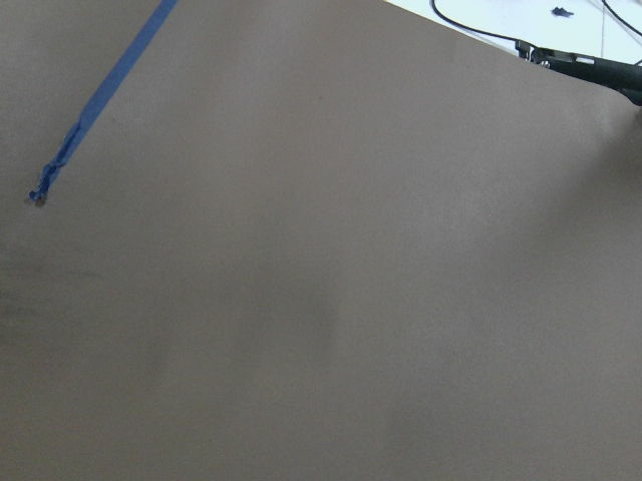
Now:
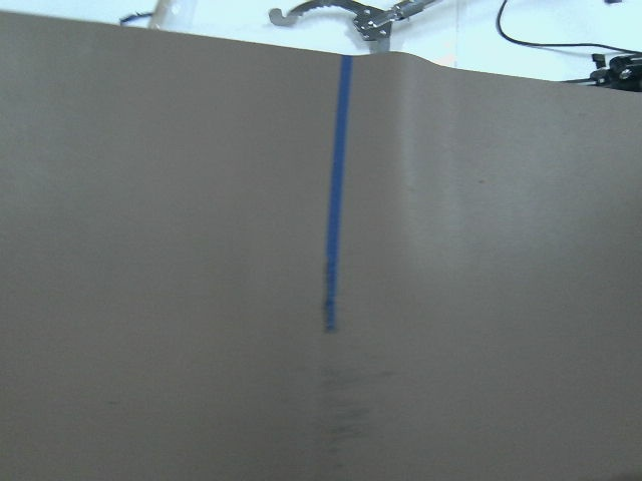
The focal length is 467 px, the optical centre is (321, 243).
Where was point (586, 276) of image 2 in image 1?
[406, 234]
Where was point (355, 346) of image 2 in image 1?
[60, 230]
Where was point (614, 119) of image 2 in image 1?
[503, 83]
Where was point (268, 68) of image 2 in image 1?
out of view
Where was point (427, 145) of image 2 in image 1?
[268, 40]
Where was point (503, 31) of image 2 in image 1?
[436, 7]
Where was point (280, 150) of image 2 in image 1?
out of view
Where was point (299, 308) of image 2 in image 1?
[5, 164]
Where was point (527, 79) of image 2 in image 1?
[417, 13]
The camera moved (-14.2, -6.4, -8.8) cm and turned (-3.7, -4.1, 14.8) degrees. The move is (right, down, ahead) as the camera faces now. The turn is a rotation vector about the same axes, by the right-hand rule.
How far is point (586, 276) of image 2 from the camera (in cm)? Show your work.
Match in image 1: (406, 234)
Lens distortion: small
Without the rotation = (406, 234) rotated by (3.7, 4.1, -14.8) degrees = (432, 177)
Disparity in x = 432 - 586 = -154 px
Pixels from centre = 432 - 321 = 111 px
Depth = (focal length * move right - pixels from centre * move ahead) / disparity = (467 * (-14.2) - 111 * (-8.8)) / (-154) = (-6631.4 - (-976.8)) / (-154) = -5654.6 / (-154) = 36.7 cm
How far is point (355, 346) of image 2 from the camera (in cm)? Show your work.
Match in image 1: (60, 230)
Lens distortion: small
Without the rotation = (60, 230) rotated by (3.7, 4.1, -14.8) degrees = (103, 262)
Disparity in x = 103 - 355 = -252 px
Pixels from centre = 103 - 321 = -218 px
Depth = (focal length * move right - pixels from centre * move ahead) / disparity = (467 * (-14.2) - (-218) * (-8.8)) / (-252) = (-6631.4 - 1918.4) / (-252) = -8549.8 / (-252) = 33.9 cm
